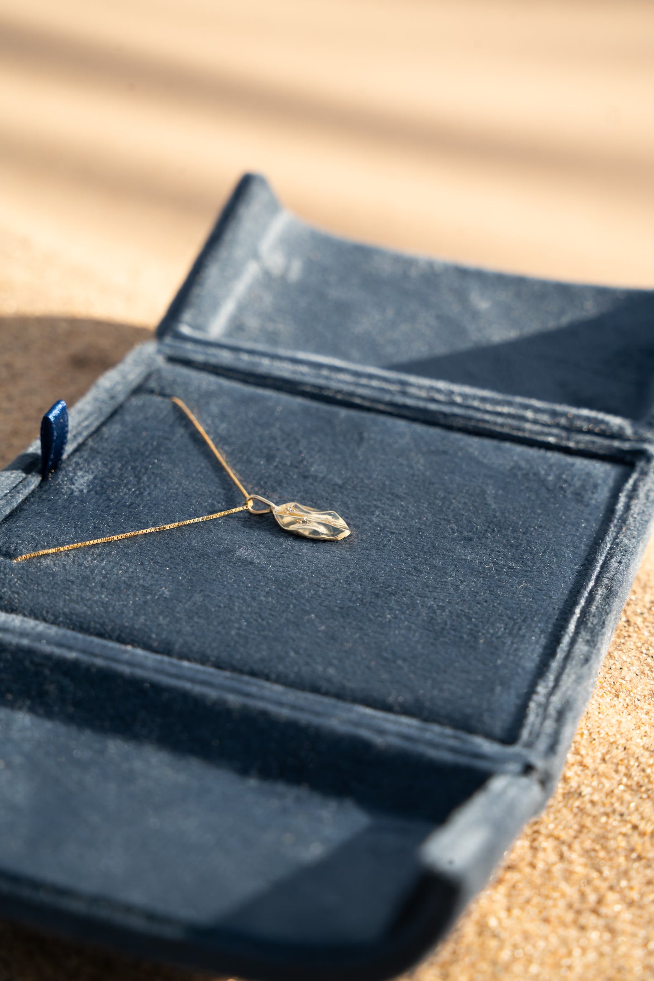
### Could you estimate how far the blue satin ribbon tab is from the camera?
It's about 222 millimeters away.

